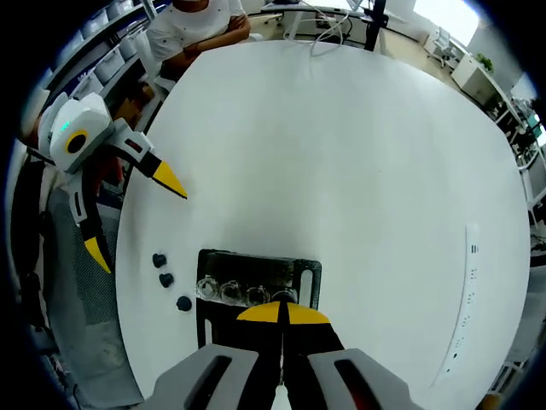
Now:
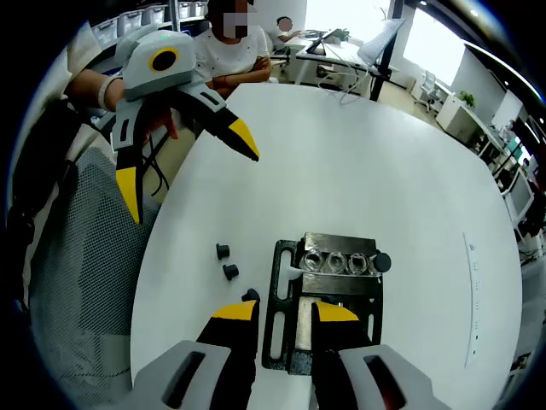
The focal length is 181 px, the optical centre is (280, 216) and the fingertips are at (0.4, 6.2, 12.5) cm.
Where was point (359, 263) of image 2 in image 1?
[259, 297]
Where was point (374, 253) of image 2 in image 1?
[284, 289]
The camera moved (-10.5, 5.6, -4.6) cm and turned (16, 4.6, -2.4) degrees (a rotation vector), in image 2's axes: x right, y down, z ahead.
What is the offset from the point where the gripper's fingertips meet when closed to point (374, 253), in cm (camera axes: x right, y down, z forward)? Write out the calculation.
Same point in image 1: (284, 289)
Lens distortion: too large to triangulate
Depth ≈ 16.4 cm
Right of the camera ≈ 9.5 cm
Down from the camera ≈ 3.7 cm
From the fingertips = (right, down, depth) − fingertips = (9.5, 3.7, 16.4) − (0.4, 6.2, 12.5) = (9.1, -2.5, 3.9) cm
Between the fingers? no
